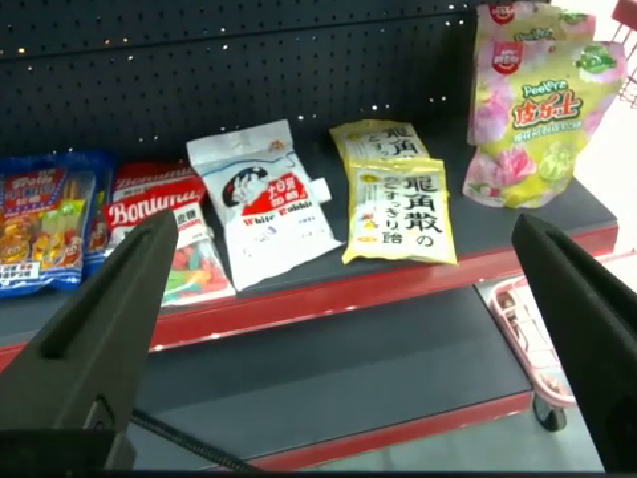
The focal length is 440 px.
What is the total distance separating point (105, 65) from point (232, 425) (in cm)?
60.2

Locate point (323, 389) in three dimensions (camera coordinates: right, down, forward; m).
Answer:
(0.008, 0.283, 0.808)

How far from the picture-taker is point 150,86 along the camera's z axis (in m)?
0.58

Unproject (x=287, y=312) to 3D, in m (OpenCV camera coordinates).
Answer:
(-0.036, 0.085, 0.494)

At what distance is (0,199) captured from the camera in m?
0.53

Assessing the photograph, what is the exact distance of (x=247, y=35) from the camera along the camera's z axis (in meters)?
0.56

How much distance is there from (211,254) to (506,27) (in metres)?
0.49

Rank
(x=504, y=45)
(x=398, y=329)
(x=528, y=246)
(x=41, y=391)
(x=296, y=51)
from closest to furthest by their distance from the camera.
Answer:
(x=41, y=391) → (x=528, y=246) → (x=504, y=45) → (x=296, y=51) → (x=398, y=329)

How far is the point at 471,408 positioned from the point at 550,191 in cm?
43.8

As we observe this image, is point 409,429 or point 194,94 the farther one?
point 409,429

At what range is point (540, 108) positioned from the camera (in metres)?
0.51

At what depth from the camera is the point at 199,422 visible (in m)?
0.76

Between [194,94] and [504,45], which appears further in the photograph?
[194,94]

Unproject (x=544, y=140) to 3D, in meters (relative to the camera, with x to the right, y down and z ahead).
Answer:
(0.275, -0.120, 0.533)

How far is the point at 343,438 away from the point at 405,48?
643mm

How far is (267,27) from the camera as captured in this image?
0.56 m

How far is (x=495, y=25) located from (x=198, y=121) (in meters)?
0.43

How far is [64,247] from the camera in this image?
480 mm

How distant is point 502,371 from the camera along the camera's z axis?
2.753 ft

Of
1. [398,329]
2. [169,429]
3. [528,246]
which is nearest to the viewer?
[528,246]

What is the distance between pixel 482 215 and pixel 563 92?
169mm

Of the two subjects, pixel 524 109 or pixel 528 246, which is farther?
pixel 524 109

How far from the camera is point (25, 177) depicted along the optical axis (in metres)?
0.56
